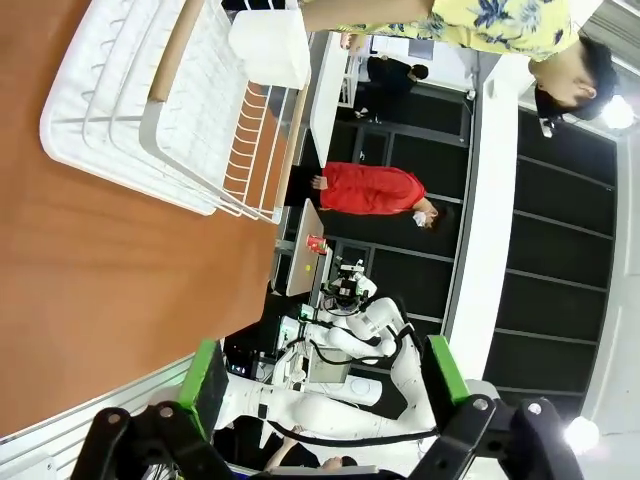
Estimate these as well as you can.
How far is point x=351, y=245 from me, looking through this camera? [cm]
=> 493.1 centimeters.
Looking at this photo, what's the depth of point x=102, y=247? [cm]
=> 36.0 centimeters.
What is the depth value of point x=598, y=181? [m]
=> 4.211 meters.
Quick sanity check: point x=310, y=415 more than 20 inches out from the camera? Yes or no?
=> Yes.
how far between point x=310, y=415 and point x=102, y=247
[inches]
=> 30.1 inches.
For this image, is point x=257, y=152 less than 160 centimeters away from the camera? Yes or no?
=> Yes.
